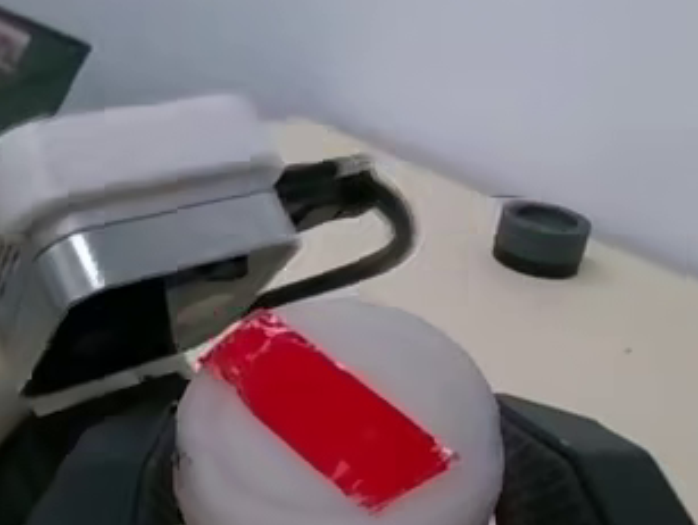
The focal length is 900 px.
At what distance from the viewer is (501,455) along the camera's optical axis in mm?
91

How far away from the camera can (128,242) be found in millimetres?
129

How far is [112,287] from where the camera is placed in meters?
0.127

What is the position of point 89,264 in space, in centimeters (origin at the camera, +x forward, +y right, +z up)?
(12.5, -3.7, 0.0)

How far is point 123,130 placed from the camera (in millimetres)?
136

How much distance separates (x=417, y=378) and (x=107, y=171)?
60 mm

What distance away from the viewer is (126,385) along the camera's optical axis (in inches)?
7.10

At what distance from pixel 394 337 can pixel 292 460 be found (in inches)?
0.76

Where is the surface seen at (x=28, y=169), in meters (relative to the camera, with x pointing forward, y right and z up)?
(0.126, -0.046, 0.013)

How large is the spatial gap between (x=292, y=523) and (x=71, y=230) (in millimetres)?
63

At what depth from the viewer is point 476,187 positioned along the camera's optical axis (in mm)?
869

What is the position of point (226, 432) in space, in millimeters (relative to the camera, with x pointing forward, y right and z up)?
(89, -13, -17)

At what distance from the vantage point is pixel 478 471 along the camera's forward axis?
3.43 inches

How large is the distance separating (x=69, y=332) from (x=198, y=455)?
0.056 meters

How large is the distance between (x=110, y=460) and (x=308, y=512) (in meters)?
0.019

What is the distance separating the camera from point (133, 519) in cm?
6.9

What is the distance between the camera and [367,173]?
0.632 feet

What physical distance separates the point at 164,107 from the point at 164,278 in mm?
29
